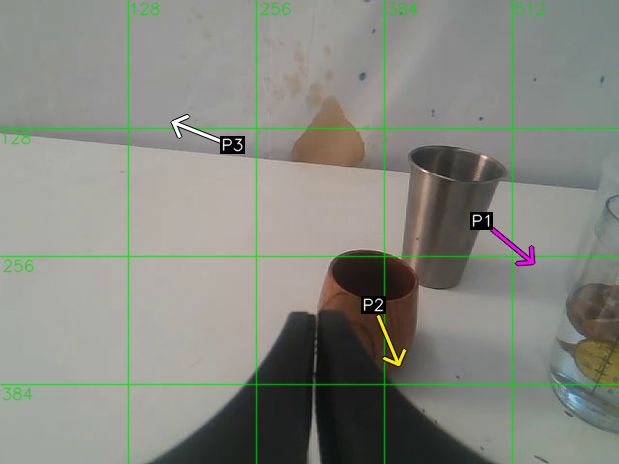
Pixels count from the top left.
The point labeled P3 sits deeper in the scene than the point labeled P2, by 15 in.
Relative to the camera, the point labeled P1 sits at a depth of 21 in.
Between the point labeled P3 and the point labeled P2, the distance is 21 in.
